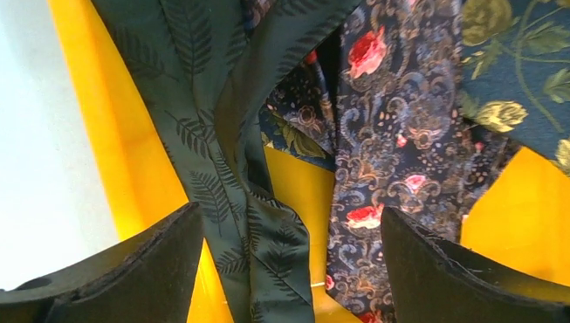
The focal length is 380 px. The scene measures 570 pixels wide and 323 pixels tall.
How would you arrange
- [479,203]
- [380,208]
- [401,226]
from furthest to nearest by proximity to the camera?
[479,203] → [380,208] → [401,226]

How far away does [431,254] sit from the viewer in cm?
9.3

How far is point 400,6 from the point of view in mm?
157

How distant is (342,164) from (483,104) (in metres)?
0.081

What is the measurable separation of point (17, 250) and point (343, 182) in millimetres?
191

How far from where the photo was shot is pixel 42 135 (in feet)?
0.672

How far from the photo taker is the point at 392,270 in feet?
0.429

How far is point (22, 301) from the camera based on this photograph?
0.178ft

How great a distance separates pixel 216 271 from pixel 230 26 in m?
0.136

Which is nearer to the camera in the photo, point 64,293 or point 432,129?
point 64,293

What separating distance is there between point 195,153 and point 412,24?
118 millimetres

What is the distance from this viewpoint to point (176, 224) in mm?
120

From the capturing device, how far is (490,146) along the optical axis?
0.204 meters

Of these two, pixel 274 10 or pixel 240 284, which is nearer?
pixel 274 10

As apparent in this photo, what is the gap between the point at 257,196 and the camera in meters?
0.177

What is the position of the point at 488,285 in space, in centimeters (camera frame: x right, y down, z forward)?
(4.0, 2.4, 7.1)

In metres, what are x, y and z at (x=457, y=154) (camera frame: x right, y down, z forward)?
(0.089, -0.004, 0.191)

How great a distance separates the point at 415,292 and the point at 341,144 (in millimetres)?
80

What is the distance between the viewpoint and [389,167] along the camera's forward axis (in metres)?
0.182

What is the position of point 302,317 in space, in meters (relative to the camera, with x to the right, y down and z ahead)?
(0.010, 0.086, 0.206)

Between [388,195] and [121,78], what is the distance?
0.441ft

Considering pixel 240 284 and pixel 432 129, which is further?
pixel 240 284

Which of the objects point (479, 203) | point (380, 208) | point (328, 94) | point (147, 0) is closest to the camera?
point (147, 0)
